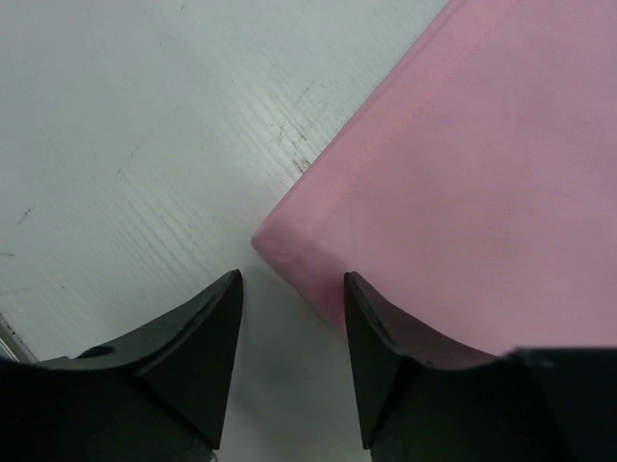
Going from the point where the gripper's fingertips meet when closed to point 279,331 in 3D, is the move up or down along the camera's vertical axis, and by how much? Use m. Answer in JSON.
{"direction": "down", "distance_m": 0.023}

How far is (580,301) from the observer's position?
0.156 metres

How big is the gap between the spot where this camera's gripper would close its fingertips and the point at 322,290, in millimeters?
15

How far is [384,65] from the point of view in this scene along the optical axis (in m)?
0.160

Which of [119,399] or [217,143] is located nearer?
[119,399]

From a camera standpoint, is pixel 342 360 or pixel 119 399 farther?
pixel 342 360

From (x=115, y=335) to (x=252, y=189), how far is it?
8.4cm

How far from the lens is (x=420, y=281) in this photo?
157mm

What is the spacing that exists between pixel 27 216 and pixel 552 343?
22.5 cm

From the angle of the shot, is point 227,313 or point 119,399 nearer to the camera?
point 119,399

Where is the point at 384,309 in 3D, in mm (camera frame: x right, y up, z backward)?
(21, -20, -101)

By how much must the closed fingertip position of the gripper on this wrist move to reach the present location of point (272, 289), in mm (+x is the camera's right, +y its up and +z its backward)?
(-9, -5, -8)

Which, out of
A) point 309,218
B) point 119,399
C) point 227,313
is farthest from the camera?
point 309,218

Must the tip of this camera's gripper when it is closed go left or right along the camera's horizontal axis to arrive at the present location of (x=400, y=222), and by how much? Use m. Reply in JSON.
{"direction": "right", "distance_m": 0.044}

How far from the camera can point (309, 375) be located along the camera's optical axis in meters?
0.158

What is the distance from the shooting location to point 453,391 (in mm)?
45

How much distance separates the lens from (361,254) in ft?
0.515

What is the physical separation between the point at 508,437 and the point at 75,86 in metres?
0.187

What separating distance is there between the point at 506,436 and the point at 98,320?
6.35 inches

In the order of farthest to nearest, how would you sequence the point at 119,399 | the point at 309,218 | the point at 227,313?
the point at 309,218
the point at 227,313
the point at 119,399

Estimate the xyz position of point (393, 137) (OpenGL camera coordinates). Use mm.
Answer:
(36, 41, -157)

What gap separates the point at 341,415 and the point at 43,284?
136 millimetres

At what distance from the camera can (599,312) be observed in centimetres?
15.7

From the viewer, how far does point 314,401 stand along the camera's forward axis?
6.22 inches

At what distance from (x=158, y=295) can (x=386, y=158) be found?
110 millimetres

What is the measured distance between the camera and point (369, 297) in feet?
0.365

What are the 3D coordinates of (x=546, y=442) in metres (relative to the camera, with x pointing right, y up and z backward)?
(0.020, -0.017, -0.031)
